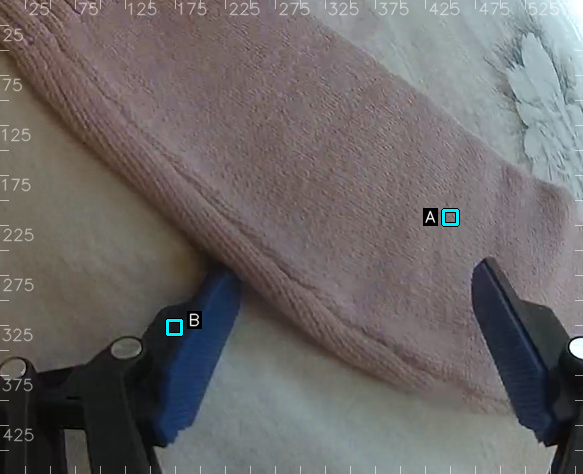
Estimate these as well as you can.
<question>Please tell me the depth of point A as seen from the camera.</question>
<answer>18.0 cm.</answer>
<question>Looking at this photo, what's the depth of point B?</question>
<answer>9.1 cm.</answer>
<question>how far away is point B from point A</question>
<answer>13.5 cm.</answer>
